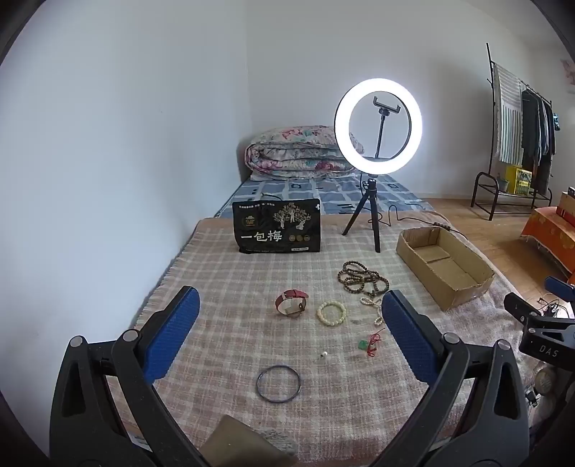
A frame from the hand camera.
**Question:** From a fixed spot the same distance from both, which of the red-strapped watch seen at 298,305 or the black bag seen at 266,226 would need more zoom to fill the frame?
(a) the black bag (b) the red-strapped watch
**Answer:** b

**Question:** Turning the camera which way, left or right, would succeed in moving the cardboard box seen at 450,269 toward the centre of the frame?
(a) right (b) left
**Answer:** a

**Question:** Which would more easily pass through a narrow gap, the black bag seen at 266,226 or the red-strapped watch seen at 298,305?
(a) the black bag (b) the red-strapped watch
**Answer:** b

